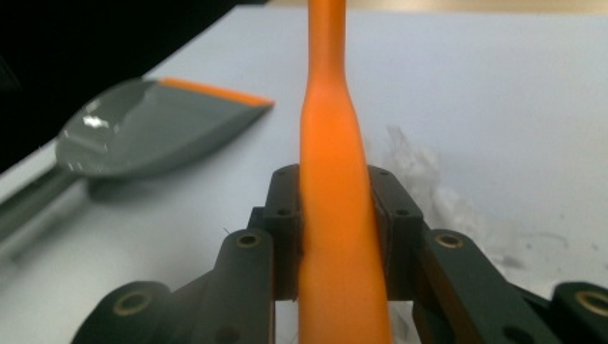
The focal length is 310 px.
**Question:** Measured from the camera, is the brush handle at (x=333, y=144) farther than the surface at (x=214, y=105)? Answer yes or no.
**Answer:** no

**Question:** The surface at (x=403, y=105) vs the surface at (x=445, y=242): how much deeper into the scene is the first (cm)?
**Answer:** 16.6

**Question:** How much distance separates the camera from the surface at (x=446, y=73) (cm)?
**Answer:** 24.8

**Question:** Along the viewing direction, how far away is the surface at (x=475, y=80) (cm)?
**Answer:** 23.5

**Question:** I'd like to know which is nearer the camera: the surface at (x=109, y=240) or the surface at (x=362, y=291).
**Answer:** surface at (x=362, y=291)

